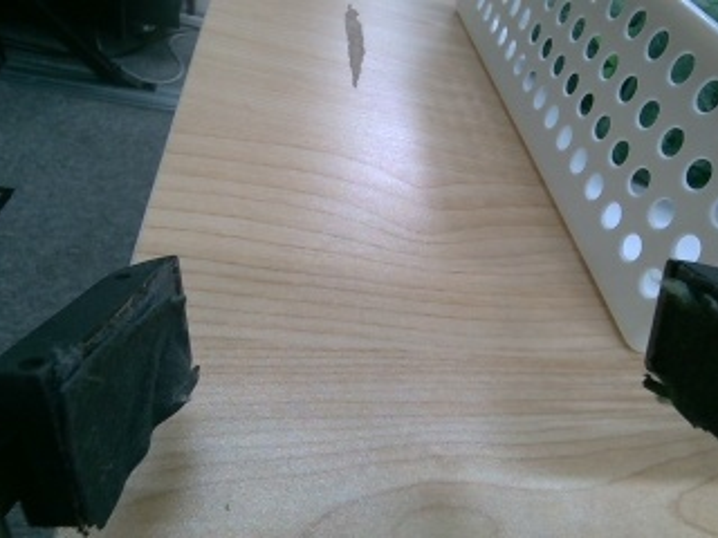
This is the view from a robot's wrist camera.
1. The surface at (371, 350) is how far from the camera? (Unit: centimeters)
14
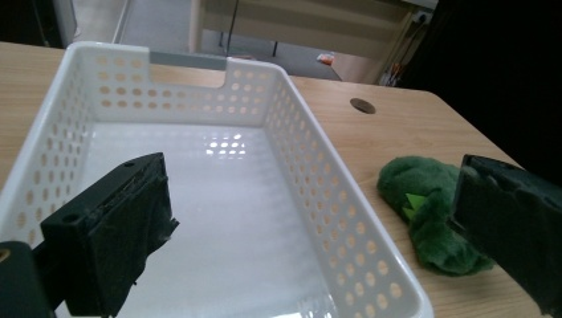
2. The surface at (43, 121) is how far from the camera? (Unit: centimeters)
18
